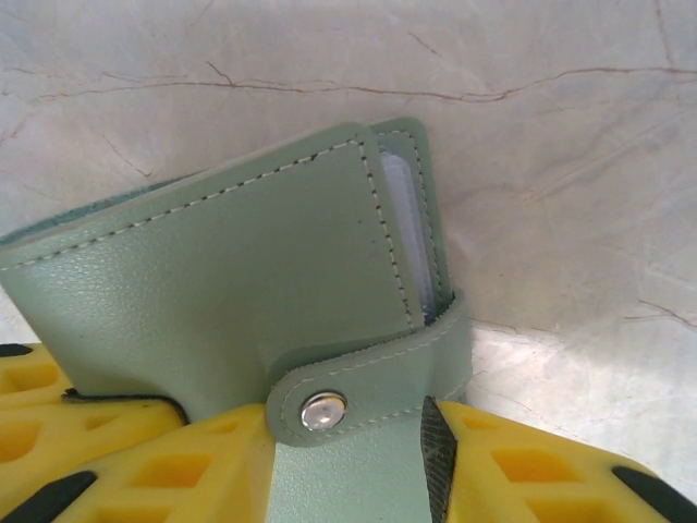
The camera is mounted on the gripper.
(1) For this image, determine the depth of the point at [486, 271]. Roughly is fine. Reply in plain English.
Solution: The range from the camera to the point at [486, 271] is 4 inches.
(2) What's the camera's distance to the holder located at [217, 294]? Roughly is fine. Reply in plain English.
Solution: The holder located at [217, 294] has a depth from the camera of 3 inches.
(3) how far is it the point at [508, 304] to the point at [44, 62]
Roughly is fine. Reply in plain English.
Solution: The point at [44, 62] lies at a distance from the point at [508, 304] of about 5 inches.
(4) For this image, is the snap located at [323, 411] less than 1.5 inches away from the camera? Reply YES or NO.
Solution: NO.
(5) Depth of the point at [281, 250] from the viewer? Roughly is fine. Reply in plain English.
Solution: The distance between the lens and the point at [281, 250] is 3 inches.
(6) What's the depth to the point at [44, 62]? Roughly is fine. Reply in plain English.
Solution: Measured from the camera, the point at [44, 62] is 4 inches away.
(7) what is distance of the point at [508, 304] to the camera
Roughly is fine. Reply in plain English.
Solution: From the viewpoint of this photo, the point at [508, 304] is 4 inches away.
